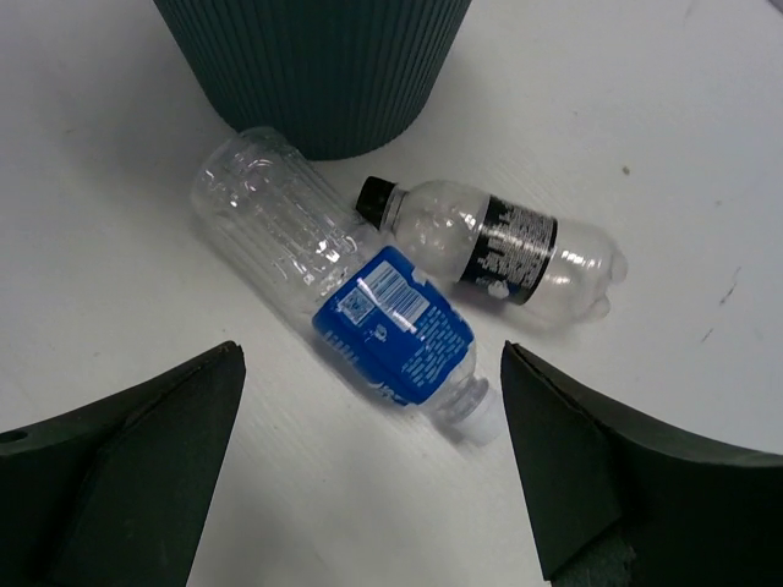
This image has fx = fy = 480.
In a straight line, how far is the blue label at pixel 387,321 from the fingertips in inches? 3.4 in
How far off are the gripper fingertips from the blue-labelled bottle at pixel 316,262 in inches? 4.2 in
